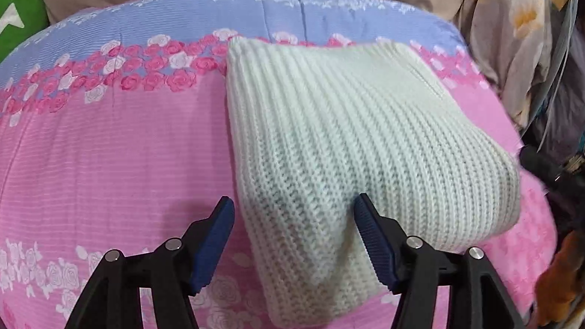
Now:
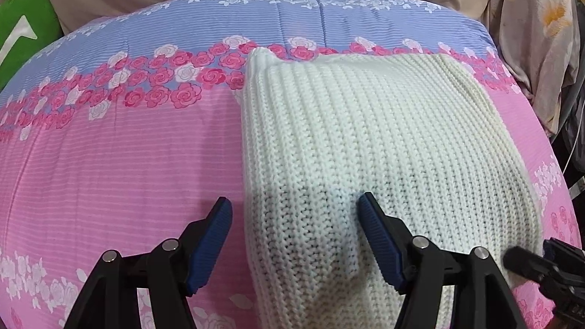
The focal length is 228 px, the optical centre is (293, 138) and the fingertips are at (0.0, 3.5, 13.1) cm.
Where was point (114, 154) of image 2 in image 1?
[115, 133]
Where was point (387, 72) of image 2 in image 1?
[360, 64]
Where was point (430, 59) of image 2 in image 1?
[401, 55]
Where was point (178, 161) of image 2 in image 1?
[180, 139]
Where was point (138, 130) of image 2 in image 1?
[138, 110]
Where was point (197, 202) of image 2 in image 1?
[199, 176]
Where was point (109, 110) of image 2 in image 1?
[106, 94]
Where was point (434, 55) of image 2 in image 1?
[405, 51]
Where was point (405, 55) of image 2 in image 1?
[378, 51]
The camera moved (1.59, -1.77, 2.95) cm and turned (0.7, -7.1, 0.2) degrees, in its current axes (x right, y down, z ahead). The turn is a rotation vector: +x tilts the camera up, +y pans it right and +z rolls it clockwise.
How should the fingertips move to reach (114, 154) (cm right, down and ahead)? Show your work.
In image 1: (115, 133)
Lens distortion: large, but it mostly cancels out here
With the camera's turn undone = (115, 133) rotated by (-0.7, 7.1, -0.2) degrees = (157, 137)
Disparity in x = 157 - 114 = 43 px
Pixels from centre = 157 - 293 = -136 px
Depth = (focal length × move right - pixels from centre × move ahead) / disparity = (228 × 1.59 - (-136) × 2.95) / 43 = (362.52 - (-401.2)) / 43 = 763.72 / 43 = 17.8 cm
Right of the camera ≈ -18.0 cm
Down from the camera ≈ 1.7 cm
Offset = (right, down, depth) - fingertips = (-18.0, 1.7, 17.8) - (0.0, 3.5, 13.1) = (-18.0, -1.8, 4.7) cm
Between the fingers? no
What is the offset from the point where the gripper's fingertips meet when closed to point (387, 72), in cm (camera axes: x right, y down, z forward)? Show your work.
In image 1: (360, 64)
Lens distortion: small
With the camera's turn undone = (360, 64) rotated by (-0.7, 7.1, -0.2) degrees = (391, 63)
Disparity in y = 63 - 72 = -9 px, too small to triangulate
Estimated depth ≈ 17.7 cm
Right of the camera ≈ 8.0 cm
Down from the camera ≈ -5.5 cm
Offset = (right, down, depth) - fingertips = (8.0, -5.5, 17.7) - (0.0, 3.5, 13.1) = (8.0, -9.0, 4.6) cm
Between the fingers? no
